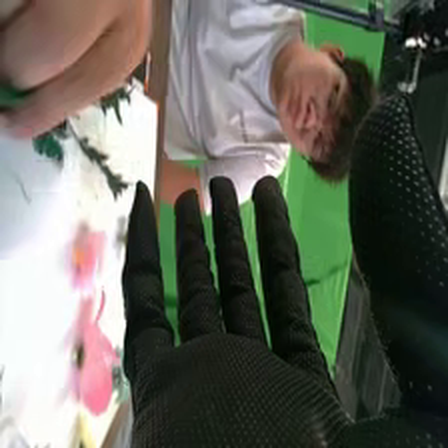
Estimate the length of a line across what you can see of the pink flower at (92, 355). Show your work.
Actual size ≈ 4.5 cm
Edges: (76, 354), (116, 357)
Size in pixels = √((116 - 76)² + (357 - 354)²) = 40 px
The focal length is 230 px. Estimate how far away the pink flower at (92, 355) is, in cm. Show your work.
Depth = focal length · actual size / size in pixels = 230 · 4.5 / 40 = 25.9 cm
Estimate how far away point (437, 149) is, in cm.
220.5
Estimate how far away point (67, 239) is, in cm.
21.7
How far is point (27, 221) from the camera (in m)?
0.171
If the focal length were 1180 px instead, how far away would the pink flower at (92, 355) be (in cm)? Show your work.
Depth = focal length · actual size / size in pixels = 1180 · 4.5 / 40 = 132.8 cm
